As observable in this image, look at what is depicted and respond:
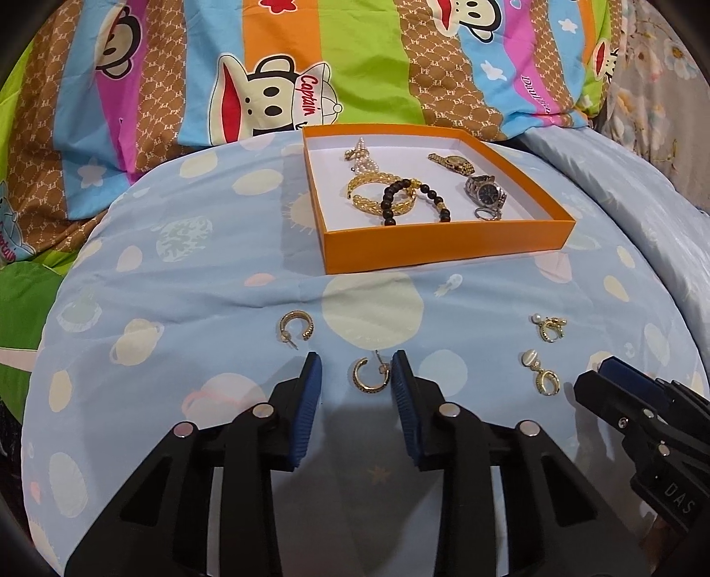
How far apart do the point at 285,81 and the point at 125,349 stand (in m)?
0.422

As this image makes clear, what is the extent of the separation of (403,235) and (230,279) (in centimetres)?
10.6

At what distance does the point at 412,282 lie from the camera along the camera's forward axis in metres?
0.152

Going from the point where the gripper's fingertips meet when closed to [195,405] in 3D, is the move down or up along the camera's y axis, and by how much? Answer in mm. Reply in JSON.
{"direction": "down", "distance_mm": 22}

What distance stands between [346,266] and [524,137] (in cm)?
46.2

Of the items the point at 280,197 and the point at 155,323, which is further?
the point at 280,197

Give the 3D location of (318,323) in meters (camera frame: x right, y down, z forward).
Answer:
(-0.019, 0.018, 0.140)

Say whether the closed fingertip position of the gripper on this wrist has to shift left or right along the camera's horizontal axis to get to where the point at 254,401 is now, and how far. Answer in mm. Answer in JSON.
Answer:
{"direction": "left", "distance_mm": 46}

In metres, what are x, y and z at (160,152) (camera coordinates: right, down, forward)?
(-0.325, -0.227, 0.331)

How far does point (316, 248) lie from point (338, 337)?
68 millimetres

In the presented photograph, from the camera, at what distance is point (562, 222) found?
6.48 inches

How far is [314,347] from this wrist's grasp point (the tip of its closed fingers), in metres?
0.020

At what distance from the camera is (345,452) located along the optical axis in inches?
3.94

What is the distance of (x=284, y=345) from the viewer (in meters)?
0.132

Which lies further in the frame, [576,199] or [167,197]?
[576,199]

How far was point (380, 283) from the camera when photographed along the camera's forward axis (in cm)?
15.2

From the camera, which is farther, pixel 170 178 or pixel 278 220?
pixel 170 178

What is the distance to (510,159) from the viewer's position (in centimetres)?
32.0

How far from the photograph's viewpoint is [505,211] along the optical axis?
0.725 feet

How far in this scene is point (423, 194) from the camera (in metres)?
0.226

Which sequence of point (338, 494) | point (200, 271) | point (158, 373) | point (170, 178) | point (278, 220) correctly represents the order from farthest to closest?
point (170, 178)
point (278, 220)
point (200, 271)
point (158, 373)
point (338, 494)

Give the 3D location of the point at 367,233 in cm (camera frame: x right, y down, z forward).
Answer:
(0.7, -2.8, 14.1)

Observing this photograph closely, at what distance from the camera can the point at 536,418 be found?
104 mm

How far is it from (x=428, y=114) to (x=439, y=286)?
1.185 feet

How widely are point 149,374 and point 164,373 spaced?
1.1cm

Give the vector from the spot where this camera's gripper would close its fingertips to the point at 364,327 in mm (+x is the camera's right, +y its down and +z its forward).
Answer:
(5, -15, 9)

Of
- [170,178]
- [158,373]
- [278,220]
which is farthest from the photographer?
[170,178]
